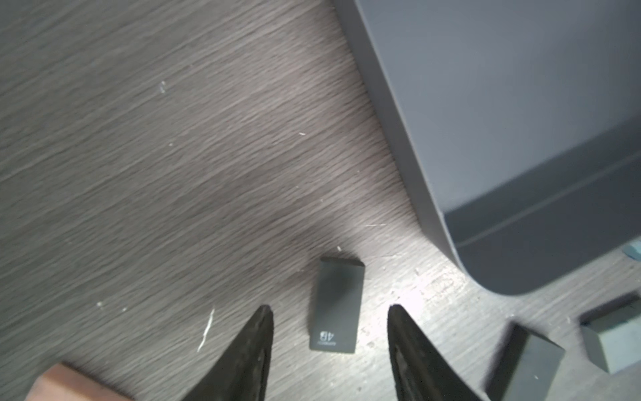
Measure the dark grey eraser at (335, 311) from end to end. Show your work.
Actual size ≈ 4.6 cm
Edge pixels: (331, 351), (342, 259)
Size in pixels = sqrt((342 - 331)^2 + (351 - 259)^2) = 93 px
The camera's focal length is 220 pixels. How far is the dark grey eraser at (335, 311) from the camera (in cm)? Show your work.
Distance = focal length * actual size / size in pixels = 220 * 4.6 / 93 = 10.9 cm
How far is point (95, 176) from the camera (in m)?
0.12
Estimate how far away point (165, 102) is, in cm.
11.8
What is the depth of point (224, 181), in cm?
12.1
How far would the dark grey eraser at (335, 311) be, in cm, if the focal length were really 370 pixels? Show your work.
Distance = focal length * actual size / size in pixels = 370 * 4.6 / 93 = 18.3 cm
